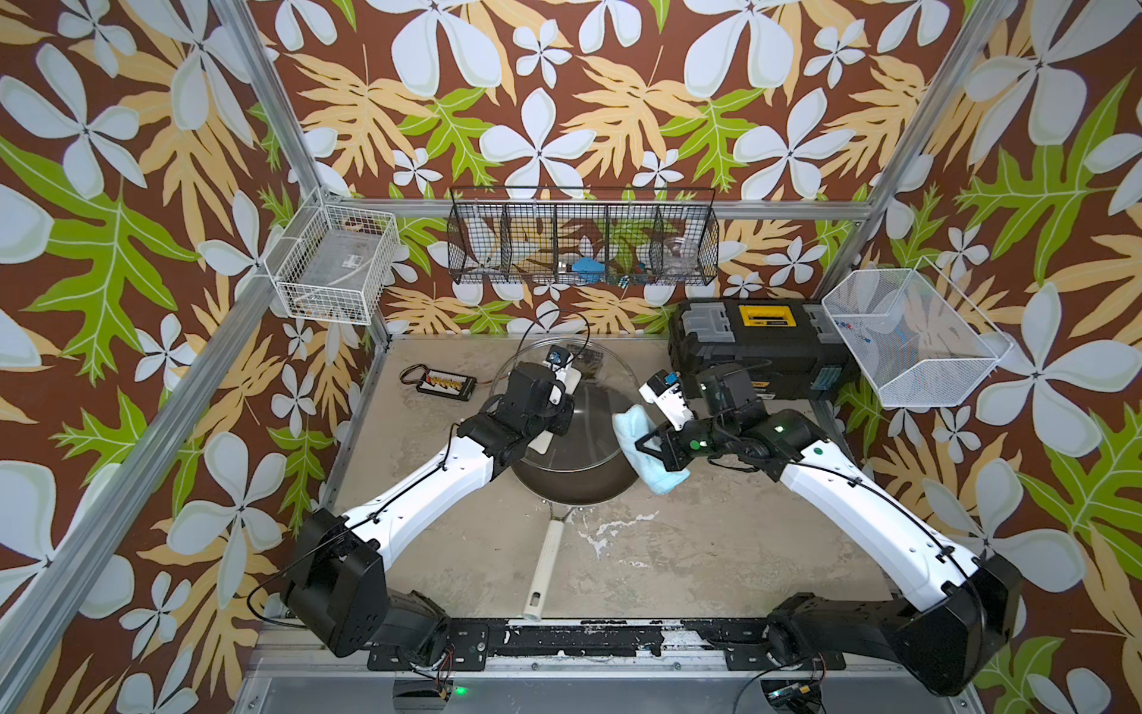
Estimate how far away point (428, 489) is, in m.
0.49
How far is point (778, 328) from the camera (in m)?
1.01
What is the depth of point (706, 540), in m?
0.88
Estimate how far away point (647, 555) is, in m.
0.86
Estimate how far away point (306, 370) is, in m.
0.92
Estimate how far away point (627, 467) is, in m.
0.78
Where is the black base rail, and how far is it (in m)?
(492, 642), 0.763 m
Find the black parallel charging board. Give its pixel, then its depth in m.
(436, 382), 1.108 m
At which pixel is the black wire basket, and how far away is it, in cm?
(558, 235), 99.1 cm
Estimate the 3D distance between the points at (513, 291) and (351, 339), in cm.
43.2
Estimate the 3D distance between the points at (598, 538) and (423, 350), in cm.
71.1
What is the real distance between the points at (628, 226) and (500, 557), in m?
0.75
